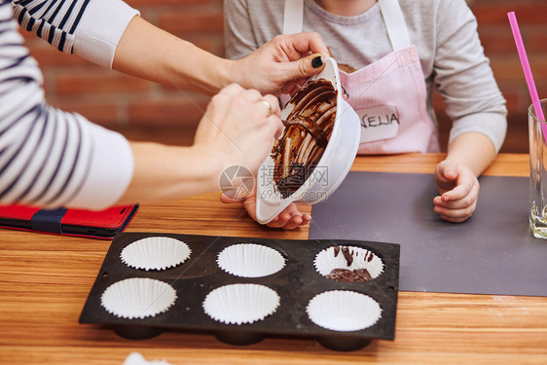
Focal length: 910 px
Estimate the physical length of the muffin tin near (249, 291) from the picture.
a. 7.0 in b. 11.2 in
b.
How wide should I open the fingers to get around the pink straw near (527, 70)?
0.3 in.
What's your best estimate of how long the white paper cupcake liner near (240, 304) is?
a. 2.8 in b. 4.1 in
a.
